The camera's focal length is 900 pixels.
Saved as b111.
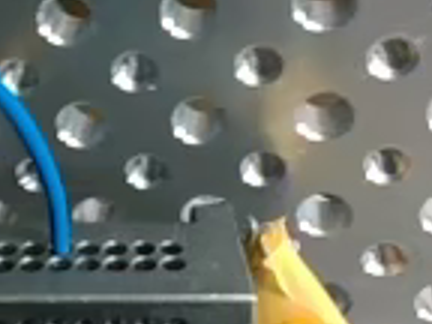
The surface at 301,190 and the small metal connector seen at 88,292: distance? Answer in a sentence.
My estimate is 5.2 cm.
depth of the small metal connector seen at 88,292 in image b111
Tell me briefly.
Maybe 12.0 cm.
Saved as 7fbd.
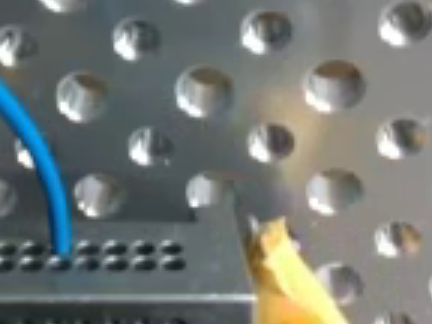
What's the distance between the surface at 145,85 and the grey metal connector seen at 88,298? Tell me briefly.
Best guess: 4.2 cm.
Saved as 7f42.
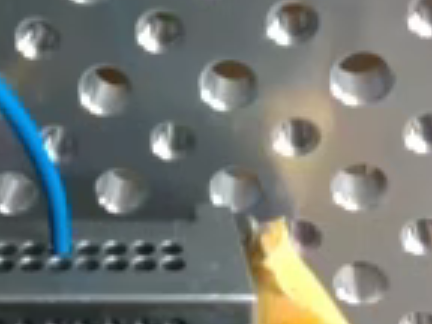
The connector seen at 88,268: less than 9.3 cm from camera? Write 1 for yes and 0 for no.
0
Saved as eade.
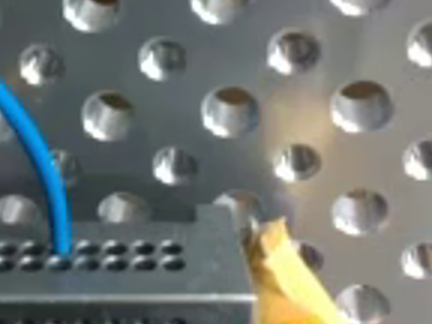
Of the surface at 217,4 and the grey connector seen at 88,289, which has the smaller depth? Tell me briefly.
Closer: the grey connector seen at 88,289
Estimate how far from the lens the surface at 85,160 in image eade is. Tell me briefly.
15.4 cm, roughly.
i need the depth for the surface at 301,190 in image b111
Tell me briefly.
Approximately 16.0 cm.
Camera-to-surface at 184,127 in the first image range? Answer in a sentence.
The camera is 15.5 cm from the surface at 184,127 in the first image.
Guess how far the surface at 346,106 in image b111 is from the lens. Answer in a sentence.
I'd say 15.2 cm.
